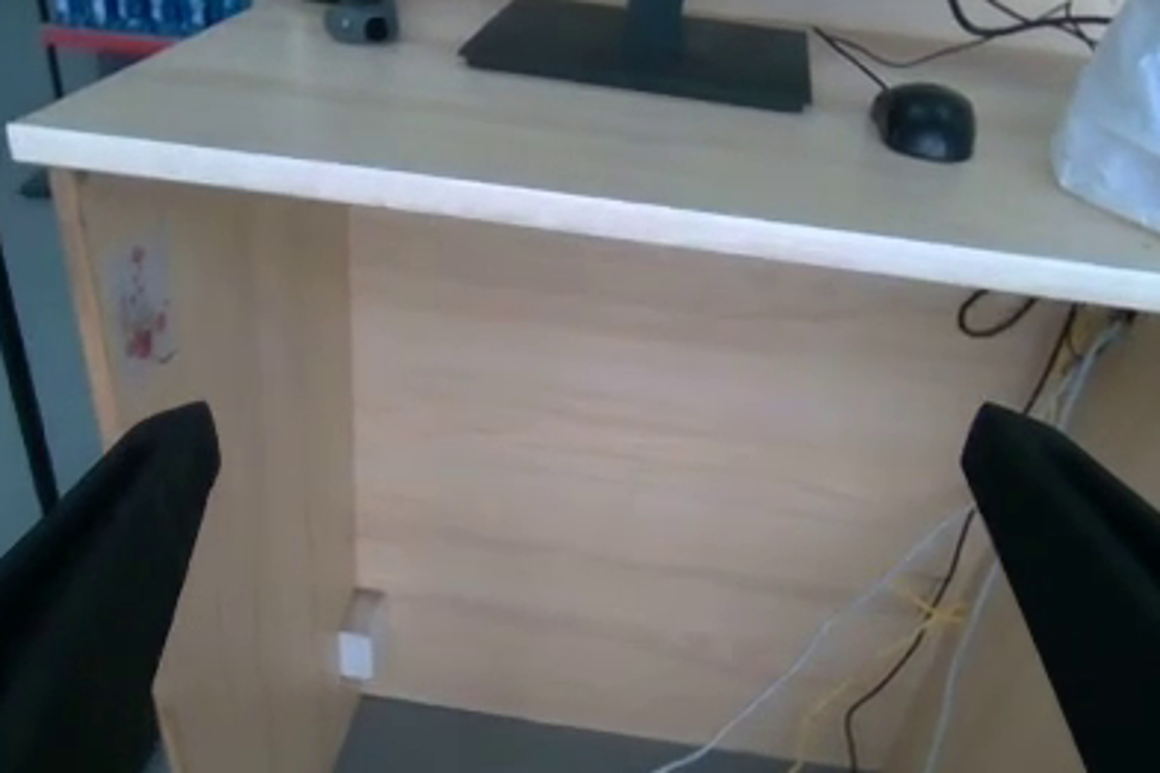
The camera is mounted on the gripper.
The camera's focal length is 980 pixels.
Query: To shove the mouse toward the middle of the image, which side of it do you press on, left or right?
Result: right
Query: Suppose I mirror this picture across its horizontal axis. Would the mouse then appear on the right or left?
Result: right
